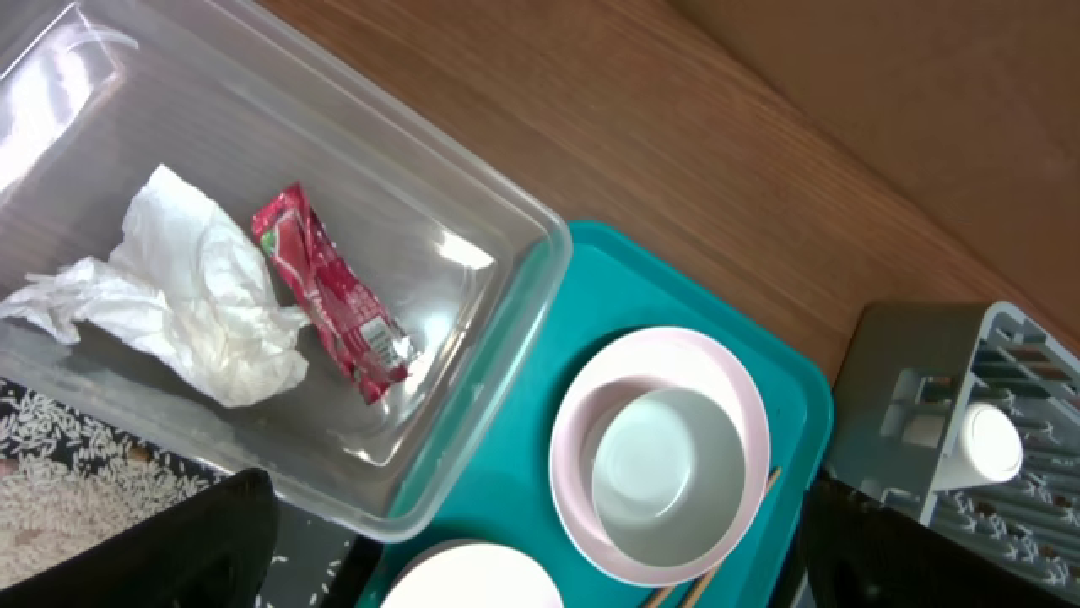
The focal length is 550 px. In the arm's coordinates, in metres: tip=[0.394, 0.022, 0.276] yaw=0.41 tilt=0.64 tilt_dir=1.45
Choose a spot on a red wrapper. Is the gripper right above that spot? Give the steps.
Red wrapper: pixel (365, 340)
Spot straight below the gripper: (389, 393)
Offset right in the picture ≈ -0.015 m
Offset up in the picture ≈ 0.031 m
Picture right, in the arm's axes = (cos(yaw), sin(yaw)) = (cos(0.41), sin(0.41)) = (0.917, 0.399)
Picture up, in the arm's axes = (-sin(yaw), cos(yaw)) = (-0.399, 0.917)
Move = offset right * picture right + offset up * picture up = -0.015 * (0.917, 0.399) + 0.031 * (-0.399, 0.917) = (-0.026, 0.022) m
New position = tip + move = (0.394, 0.022) + (-0.026, 0.022) = (0.368, 0.044) m
Length of the move = sqrt((-0.026)^2 + 0.022^2) = 0.034 m
Lined up (within 0.02 m)? 0.034 >= 0.02, so no
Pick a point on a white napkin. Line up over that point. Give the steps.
White napkin: pixel (178, 296)
Spot straight below the gripper: (389, 393)
Offset right in the picture ≈ -0.111 m
Offset up in the picture ≈ 0.051 m
Picture right, in the arm's axes = (cos(yaw), sin(yaw)) = (cos(0.41), sin(0.41)) = (0.917, 0.399)
Picture up, in the arm's axes = (-sin(yaw), cos(yaw)) = (-0.399, 0.917)
Move = offset right * picture right + offset up * picture up = -0.111 * (0.917, 0.399) + 0.051 * (-0.399, 0.917) = (-0.122, 0.002) m
New position = tip + move = (0.394, 0.022) + (-0.122, 0.002) = (0.272, 0.024) m
Length of the move = sqrt((-0.122)^2 + 0.002^2) = 0.122 m
Lined up to begin with (within 0.02 m)? 0.122 >= 0.02, so no
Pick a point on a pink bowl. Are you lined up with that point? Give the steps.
Pink bowl: pixel (662, 357)
Spot straight below the gripper: (389, 393)
Offset right in the picture ≈ 0.201 m
Offset up in the picture ≈ 0.023 m
Picture right, in the arm's axes = (cos(yaw), sin(yaw)) = (cos(0.41), sin(0.41)) = (0.917, 0.399)
Picture up, in the arm's axes = (-sin(yaw), cos(yaw)) = (-0.399, 0.917)
Move = offset right * picture right + offset up * picture up = 0.201 * (0.917, 0.399) + 0.023 * (-0.399, 0.917) = (0.175, 0.101) m
New position = tip + move = (0.394, 0.022) + (0.175, 0.101) = (0.569, 0.123) m
Length of the move = sqrt(0.175^2 + 0.101^2) = 0.202 m
Lined up (within 0.02 m)? 0.202 >= 0.02, so no
